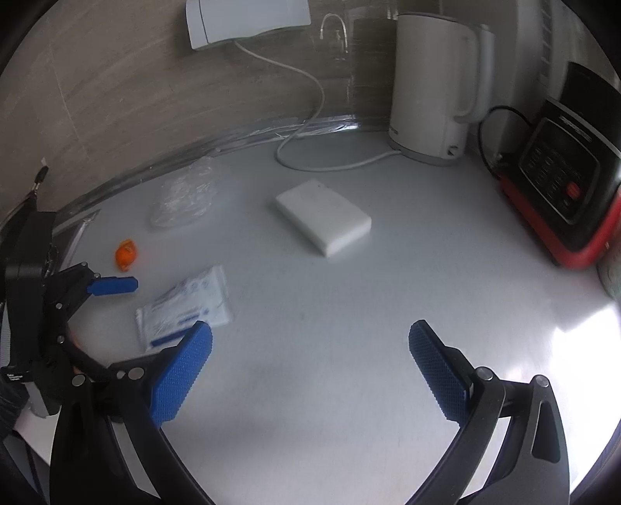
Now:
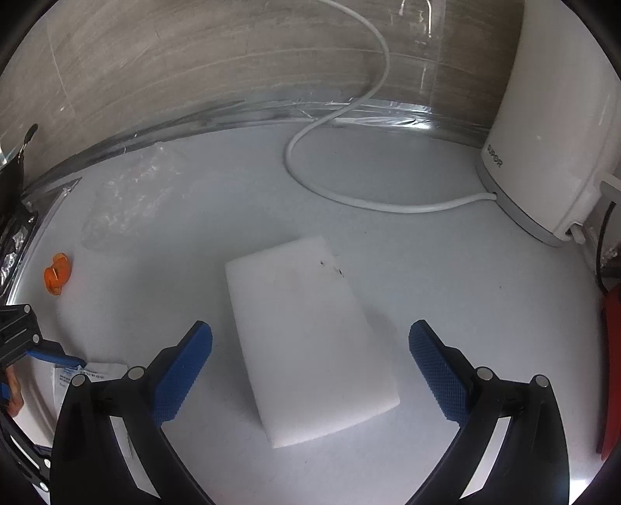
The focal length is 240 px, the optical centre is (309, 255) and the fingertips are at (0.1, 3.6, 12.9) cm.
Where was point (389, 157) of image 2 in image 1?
[334, 147]
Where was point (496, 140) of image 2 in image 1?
[394, 118]
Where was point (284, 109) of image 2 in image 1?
[264, 134]
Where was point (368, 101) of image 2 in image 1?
[316, 120]
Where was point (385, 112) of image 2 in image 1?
[326, 124]
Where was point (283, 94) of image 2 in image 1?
[262, 125]
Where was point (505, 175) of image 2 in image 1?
[401, 138]
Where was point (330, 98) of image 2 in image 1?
[292, 122]
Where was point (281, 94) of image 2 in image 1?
[261, 125]
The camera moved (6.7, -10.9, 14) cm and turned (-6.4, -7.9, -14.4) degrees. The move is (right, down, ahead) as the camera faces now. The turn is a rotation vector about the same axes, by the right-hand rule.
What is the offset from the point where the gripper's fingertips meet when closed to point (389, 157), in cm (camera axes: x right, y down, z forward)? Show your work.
Same point in image 1: (334, 147)
Lens distortion: too large to triangulate
Estimated depth ~ 21.2 cm
Right of the camera ~ 7.9 cm
Down from the camera ~ -9.7 cm
Offset = (right, down, depth) - fingertips = (7.9, -9.7, 21.2) - (0.1, 3.6, 12.9) = (7.8, -13.3, 8.3) cm
Would the fingertips close on that exact spot? no
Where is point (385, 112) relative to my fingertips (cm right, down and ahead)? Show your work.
Same point in image 1: (326, 124)
Lens distortion: too large to triangulate
Estimated depth ~ 23.8 cm
Right of the camera ~ 9.1 cm
Down from the camera ~ -17.1 cm
Offset = (right, down, depth) - fingertips = (9.1, -17.1, 23.8) - (0.1, 3.6, 12.9) = (9.0, -20.7, 10.9) cm
Would the fingertips close on that exact spot? no
